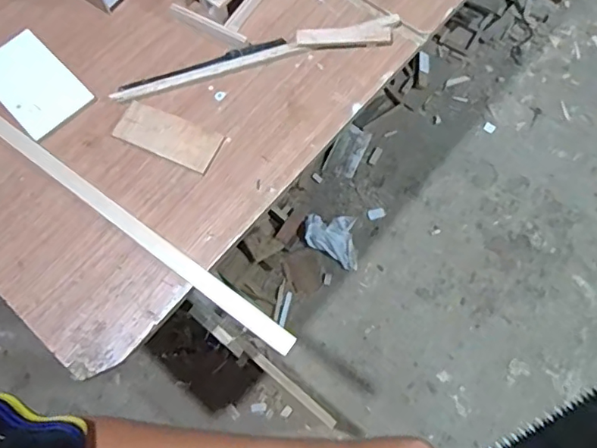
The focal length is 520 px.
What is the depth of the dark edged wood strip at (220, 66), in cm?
91.8
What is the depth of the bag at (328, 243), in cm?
154.0
